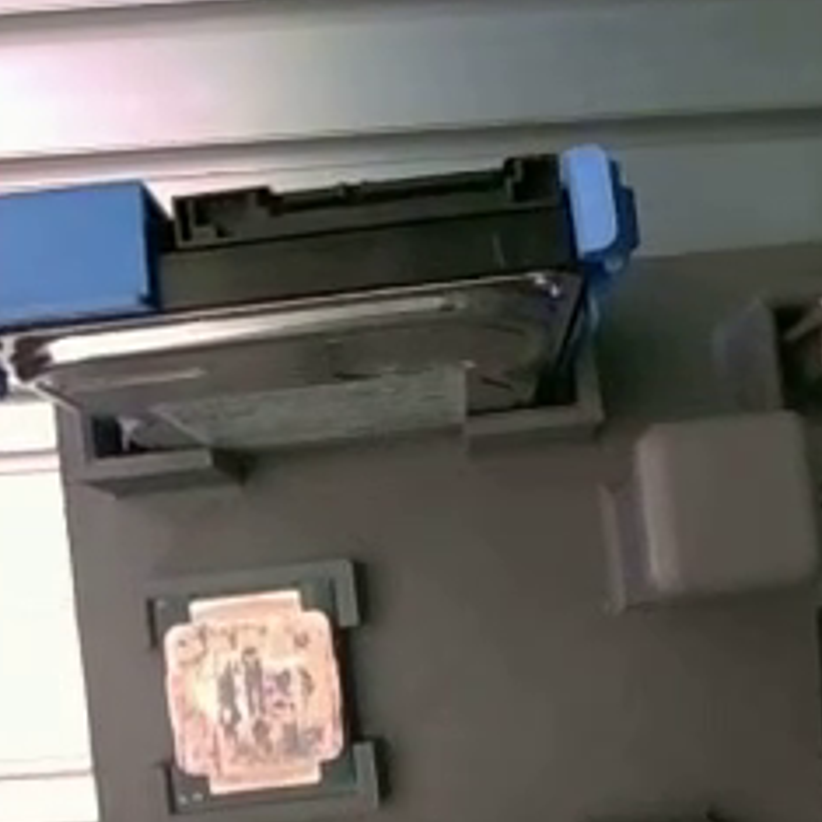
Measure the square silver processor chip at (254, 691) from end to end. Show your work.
Real span ≈ 4.9 cm
Endpoints: (245, 597), (264, 789)
Span in the image = √((264 - 245)² + (789 - 597)²) = 193 px
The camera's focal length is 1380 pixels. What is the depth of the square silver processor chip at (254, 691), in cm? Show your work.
Distance from the camera = focal length · real span / span in the image = 1380 · 4.9 / 193 = 35.0 cm
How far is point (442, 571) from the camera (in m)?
0.361
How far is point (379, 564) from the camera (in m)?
0.361
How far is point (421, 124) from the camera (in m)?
0.372
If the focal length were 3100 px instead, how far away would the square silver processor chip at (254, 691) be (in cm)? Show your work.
Distance from the camera = focal length · real span / span in the image = 3100 · 4.9 / 193 = 78.7 cm
